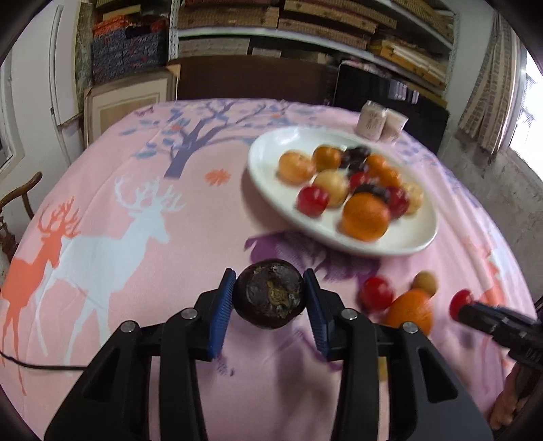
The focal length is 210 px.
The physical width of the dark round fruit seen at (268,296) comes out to 1.6 in.
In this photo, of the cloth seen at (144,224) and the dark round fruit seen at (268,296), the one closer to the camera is the dark round fruit.
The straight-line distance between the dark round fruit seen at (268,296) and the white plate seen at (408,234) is 7.7 in.
